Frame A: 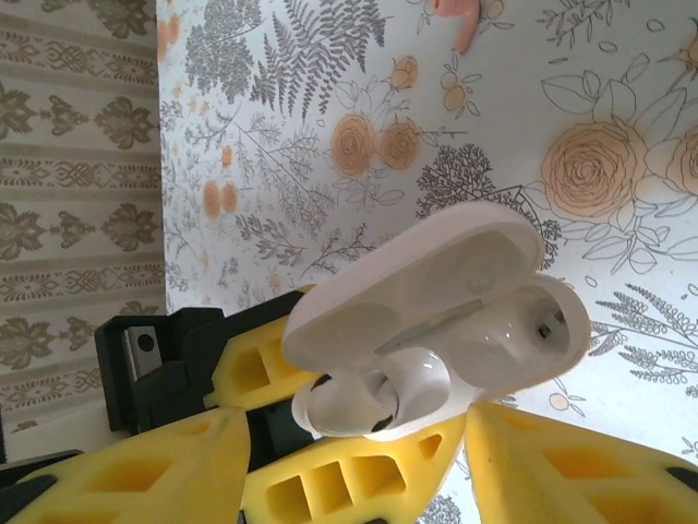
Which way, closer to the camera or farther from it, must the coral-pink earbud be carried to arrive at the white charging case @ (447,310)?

Closer

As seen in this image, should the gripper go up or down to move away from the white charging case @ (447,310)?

Down

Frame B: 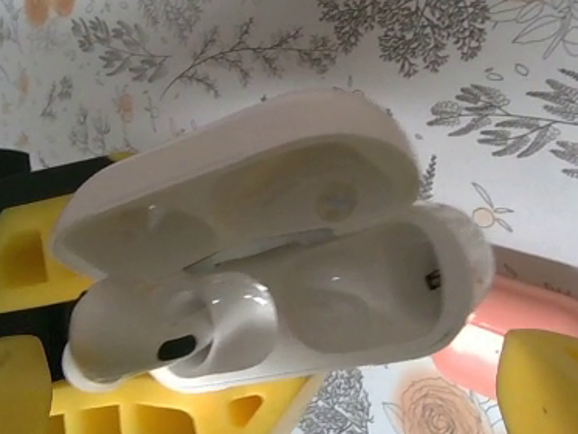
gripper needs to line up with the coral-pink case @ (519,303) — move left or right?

Right

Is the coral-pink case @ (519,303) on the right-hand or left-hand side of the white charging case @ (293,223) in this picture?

Right

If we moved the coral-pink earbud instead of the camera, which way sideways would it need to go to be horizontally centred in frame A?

Left

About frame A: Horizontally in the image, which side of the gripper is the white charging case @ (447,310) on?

Right

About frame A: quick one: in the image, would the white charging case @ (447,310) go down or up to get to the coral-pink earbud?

Up

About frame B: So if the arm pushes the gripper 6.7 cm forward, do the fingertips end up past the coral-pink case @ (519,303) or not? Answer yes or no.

No

